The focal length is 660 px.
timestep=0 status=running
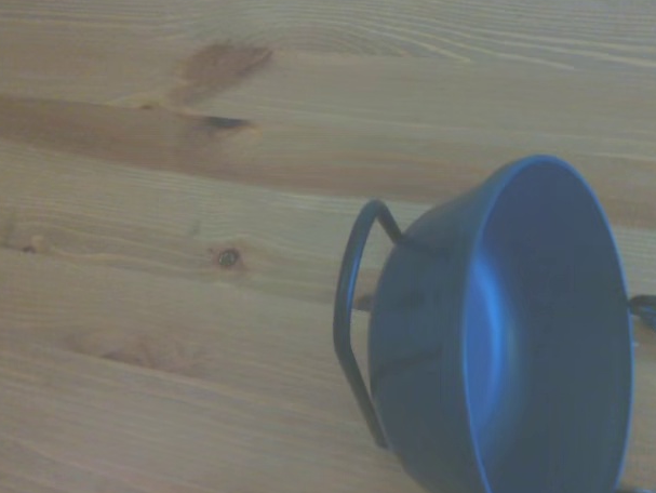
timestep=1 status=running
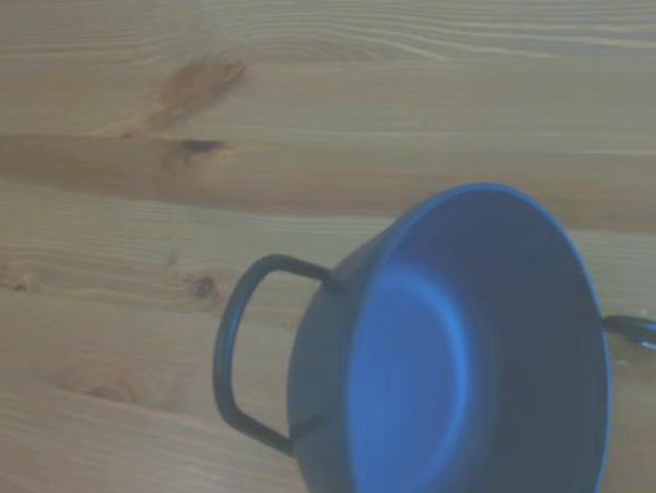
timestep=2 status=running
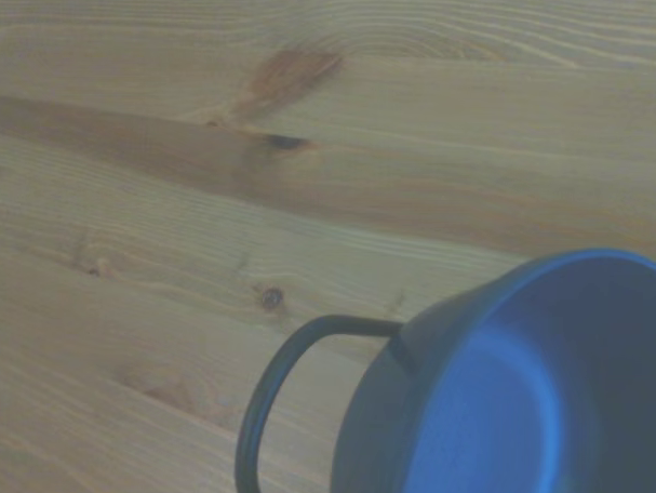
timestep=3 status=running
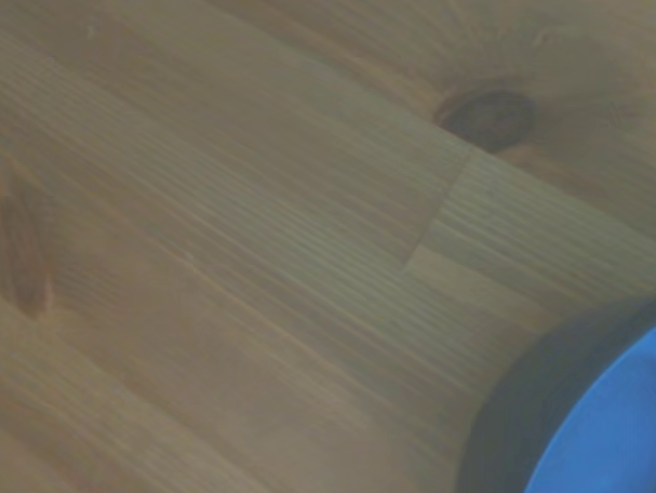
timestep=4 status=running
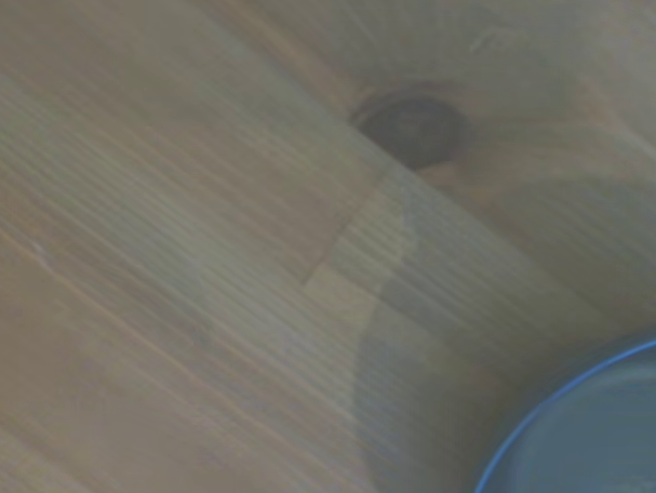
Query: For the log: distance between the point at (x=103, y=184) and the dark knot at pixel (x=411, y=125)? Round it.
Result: roughly 9 centimeters
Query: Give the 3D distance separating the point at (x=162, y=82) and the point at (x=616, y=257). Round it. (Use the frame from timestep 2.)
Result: roughly 29 centimeters
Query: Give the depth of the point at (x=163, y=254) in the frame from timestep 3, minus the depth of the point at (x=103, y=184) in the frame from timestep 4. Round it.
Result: 5 centimeters
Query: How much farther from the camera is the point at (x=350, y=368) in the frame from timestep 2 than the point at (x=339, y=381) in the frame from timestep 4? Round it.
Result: 7 centimeters
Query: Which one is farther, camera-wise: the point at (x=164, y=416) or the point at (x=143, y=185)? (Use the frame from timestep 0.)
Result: the point at (x=143, y=185)
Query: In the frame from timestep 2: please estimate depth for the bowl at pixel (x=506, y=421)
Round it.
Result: roughly 21 centimeters
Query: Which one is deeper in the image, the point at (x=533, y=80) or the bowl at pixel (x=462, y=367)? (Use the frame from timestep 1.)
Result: the point at (x=533, y=80)
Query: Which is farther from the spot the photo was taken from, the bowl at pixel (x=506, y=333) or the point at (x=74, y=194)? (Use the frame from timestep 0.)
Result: the point at (x=74, y=194)
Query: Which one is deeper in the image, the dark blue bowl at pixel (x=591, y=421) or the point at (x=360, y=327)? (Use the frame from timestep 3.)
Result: the point at (x=360, y=327)
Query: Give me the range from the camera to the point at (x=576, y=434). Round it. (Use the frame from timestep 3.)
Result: roughly 20 centimeters
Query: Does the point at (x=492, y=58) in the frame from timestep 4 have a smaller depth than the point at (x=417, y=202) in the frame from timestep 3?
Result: yes
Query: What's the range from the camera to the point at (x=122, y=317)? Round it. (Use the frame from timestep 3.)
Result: roughly 25 centimeters
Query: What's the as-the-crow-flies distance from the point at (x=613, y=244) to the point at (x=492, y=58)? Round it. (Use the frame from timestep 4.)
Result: roughly 6 centimeters
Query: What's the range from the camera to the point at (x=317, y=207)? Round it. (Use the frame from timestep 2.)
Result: roughly 31 centimeters
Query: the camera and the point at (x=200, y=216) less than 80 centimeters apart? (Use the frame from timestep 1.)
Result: yes
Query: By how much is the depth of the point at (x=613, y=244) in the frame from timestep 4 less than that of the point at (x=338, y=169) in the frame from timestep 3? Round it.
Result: 4 centimeters
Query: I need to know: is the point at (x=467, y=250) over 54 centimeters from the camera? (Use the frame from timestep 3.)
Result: no
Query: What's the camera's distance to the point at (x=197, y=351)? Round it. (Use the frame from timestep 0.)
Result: roughly 32 centimeters
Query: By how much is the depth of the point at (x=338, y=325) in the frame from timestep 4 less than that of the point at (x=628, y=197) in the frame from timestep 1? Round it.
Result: 7 centimeters
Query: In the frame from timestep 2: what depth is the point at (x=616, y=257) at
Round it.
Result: roughly 16 centimeters
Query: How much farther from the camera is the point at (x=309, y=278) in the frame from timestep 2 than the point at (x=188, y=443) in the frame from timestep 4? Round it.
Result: 9 centimeters
